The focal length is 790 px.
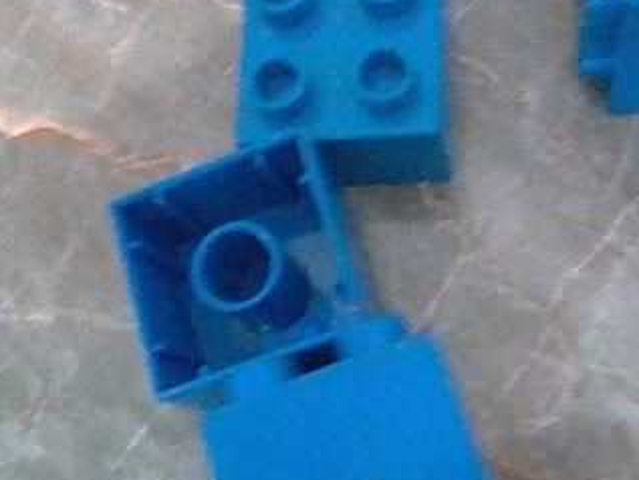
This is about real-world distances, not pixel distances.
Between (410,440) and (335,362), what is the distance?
1.8 cm

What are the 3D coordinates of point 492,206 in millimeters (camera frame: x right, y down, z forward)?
(29, -5, 130)

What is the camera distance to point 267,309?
11.4cm

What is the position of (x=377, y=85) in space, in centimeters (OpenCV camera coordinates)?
(0.9, -2.3, 12.1)

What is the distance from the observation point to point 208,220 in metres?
0.131

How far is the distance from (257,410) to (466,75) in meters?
0.072

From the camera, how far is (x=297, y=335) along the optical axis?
123 mm

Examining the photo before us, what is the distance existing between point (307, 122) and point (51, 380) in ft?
0.214

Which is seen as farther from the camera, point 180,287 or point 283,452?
point 180,287

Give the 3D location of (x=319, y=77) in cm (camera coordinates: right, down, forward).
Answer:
(0.0, -2.4, 12.3)

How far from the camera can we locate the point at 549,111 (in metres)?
0.132

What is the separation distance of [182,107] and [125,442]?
0.061 meters

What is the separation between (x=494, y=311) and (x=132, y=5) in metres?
0.093

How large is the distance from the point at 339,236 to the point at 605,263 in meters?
0.044

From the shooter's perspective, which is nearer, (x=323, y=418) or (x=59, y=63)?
(x=323, y=418)

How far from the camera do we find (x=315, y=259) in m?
0.129

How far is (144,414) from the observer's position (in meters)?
0.135

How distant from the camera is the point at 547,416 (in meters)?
0.117

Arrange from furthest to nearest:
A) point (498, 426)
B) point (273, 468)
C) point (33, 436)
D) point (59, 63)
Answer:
1. point (59, 63)
2. point (33, 436)
3. point (498, 426)
4. point (273, 468)

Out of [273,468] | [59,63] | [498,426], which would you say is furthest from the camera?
[59,63]

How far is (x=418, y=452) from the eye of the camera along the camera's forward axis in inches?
3.58

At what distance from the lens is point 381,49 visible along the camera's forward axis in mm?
118

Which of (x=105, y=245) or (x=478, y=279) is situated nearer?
(x=478, y=279)
